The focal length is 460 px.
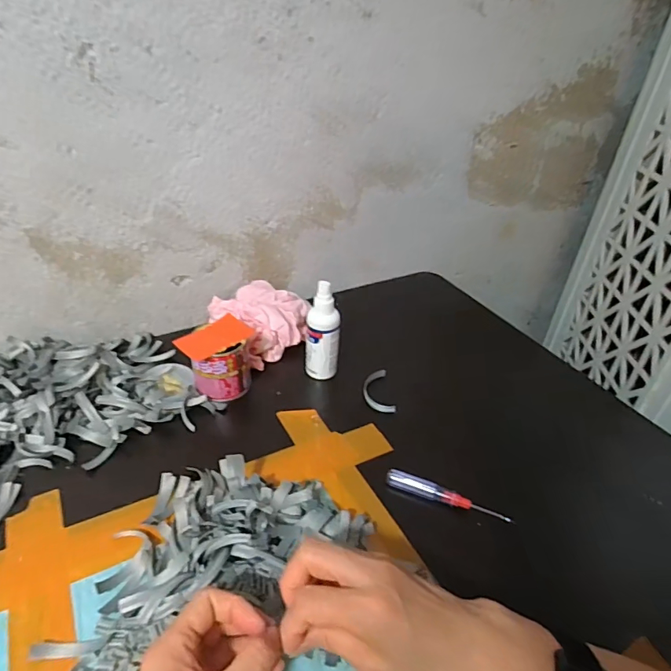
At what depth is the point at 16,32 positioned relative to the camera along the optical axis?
0.41 m

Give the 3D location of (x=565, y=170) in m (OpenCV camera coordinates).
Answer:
(0.437, -0.315, 0.869)

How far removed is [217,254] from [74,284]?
176mm

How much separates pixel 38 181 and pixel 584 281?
897mm

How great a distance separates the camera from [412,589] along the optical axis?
0.929 ft

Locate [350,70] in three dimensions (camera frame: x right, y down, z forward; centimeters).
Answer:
(1.9, -33.5, 57.8)

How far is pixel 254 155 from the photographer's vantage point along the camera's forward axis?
57.4 cm

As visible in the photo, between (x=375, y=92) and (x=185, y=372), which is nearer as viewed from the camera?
(x=185, y=372)

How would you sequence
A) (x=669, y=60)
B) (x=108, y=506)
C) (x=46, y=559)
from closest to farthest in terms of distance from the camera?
(x=46, y=559) → (x=108, y=506) → (x=669, y=60)

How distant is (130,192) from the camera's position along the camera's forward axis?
0.53 m

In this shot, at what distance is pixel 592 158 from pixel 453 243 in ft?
1.10

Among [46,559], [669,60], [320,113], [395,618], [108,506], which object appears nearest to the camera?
[395,618]

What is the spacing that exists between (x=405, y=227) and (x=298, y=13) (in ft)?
1.15

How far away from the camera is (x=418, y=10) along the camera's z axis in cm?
57.3

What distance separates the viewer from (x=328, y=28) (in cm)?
53.4

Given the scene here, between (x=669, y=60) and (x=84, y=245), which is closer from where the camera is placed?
(x=84, y=245)

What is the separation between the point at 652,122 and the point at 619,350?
361mm

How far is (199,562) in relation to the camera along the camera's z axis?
35.6 centimetres

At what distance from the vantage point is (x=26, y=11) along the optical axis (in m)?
0.41

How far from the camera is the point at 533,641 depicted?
28.8cm

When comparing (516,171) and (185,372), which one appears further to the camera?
(516,171)

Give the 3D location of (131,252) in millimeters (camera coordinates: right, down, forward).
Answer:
(-251, -102, 562)

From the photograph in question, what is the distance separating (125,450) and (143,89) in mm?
379
